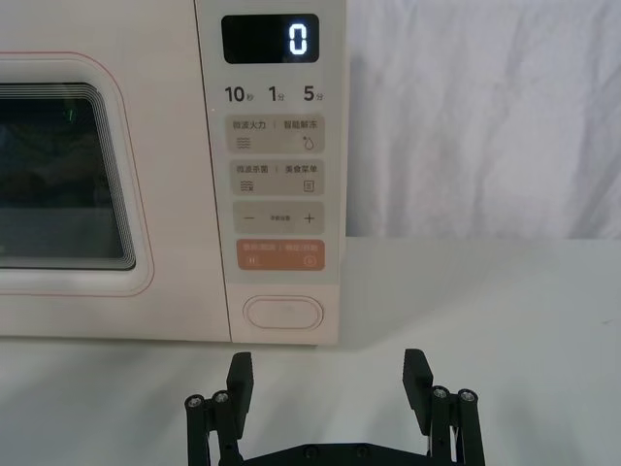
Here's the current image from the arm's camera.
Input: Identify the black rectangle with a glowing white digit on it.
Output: It is the microwave's digital display.
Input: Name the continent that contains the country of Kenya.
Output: Africa
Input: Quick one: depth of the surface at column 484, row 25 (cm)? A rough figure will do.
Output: 48
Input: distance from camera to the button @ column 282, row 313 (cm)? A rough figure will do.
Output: 28
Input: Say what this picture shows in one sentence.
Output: A pale microwave sits on a white tabletop, with the two black fingers of a gripper reaching in from the bottom of the picture.
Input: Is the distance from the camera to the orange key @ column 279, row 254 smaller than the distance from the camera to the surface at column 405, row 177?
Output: Yes.
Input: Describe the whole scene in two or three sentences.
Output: A light-coloured microwave with a dark window and a control panel stands on a white surface at the left. Behind the surface hangs a wrinkled whitish cloth, and the rest of the tabletop is mostly bare. Two black gripper fingers are open at the bottom of the view.
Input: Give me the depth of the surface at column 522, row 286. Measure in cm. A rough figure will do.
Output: 39
